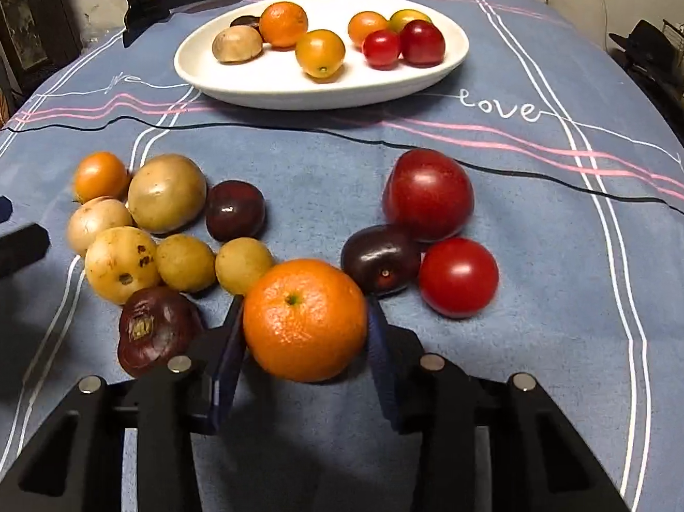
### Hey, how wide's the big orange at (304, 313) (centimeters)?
Roughly 4 centimeters.

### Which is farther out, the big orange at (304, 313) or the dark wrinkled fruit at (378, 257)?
The dark wrinkled fruit.

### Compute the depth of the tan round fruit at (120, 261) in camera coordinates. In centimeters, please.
Roughly 12 centimeters.

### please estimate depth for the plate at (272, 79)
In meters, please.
Roughly 0.24 meters.

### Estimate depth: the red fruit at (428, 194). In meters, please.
Roughly 0.12 meters.

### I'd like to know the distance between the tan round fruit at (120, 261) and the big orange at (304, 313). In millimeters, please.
Roughly 85 millimeters.

